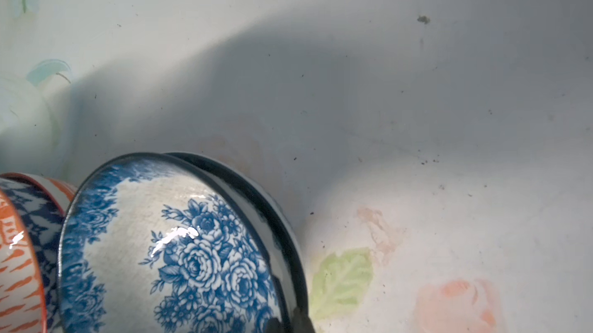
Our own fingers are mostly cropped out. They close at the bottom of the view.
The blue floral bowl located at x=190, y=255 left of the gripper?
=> yep
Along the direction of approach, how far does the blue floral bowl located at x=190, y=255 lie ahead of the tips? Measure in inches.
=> 2.2
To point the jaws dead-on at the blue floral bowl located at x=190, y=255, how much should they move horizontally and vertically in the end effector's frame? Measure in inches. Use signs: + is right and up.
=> (-2.0, -0.9)
